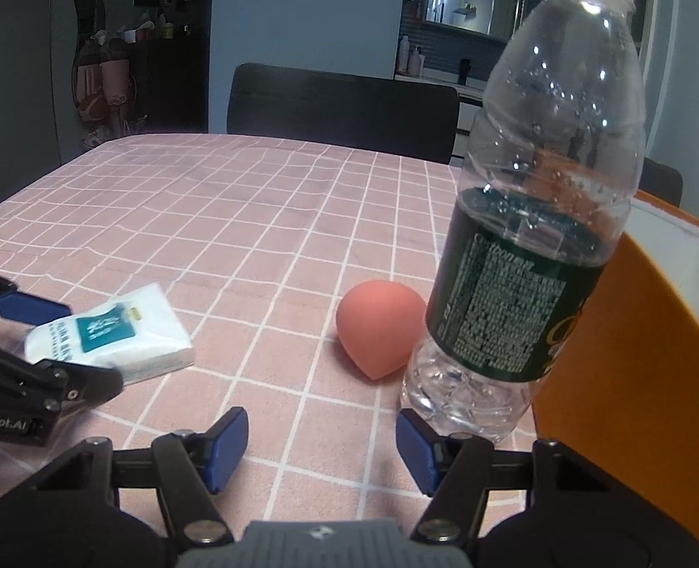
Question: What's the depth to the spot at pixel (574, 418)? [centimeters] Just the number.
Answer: 16.9

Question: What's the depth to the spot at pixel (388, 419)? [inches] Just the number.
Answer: 7.5

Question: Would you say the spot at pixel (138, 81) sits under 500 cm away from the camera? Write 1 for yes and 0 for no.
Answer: 1

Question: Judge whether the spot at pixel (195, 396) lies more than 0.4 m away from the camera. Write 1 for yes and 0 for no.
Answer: 0

